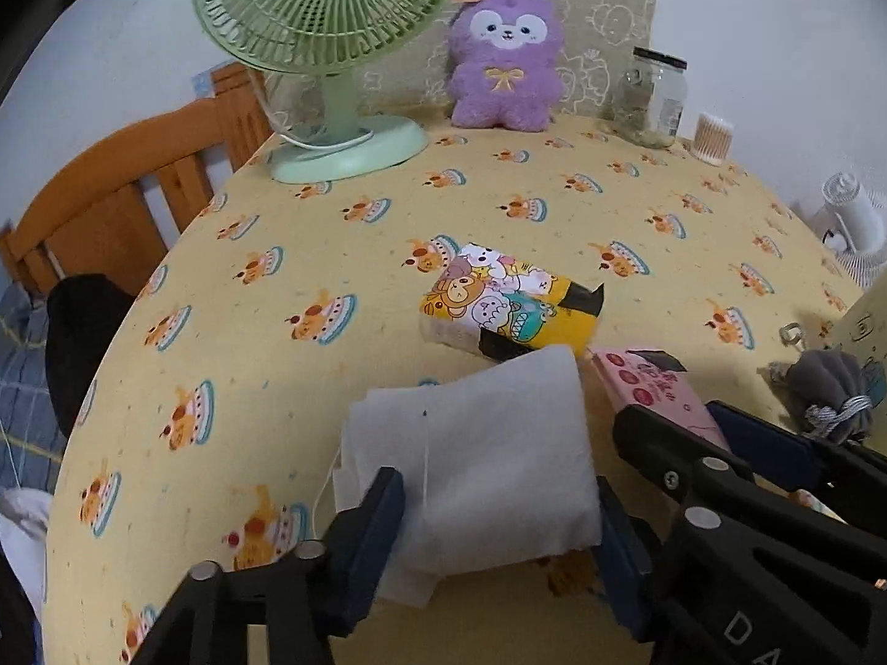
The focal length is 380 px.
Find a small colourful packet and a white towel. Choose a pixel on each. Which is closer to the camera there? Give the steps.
Small colourful packet: at (494, 306), depth ≈ 15.4 cm
White towel: at (498, 442), depth ≈ 11.0 cm
Comparison: 11.0 < 15.4
Closer: white towel
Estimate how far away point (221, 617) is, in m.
0.049
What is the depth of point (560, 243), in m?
0.231
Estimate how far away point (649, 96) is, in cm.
34.5
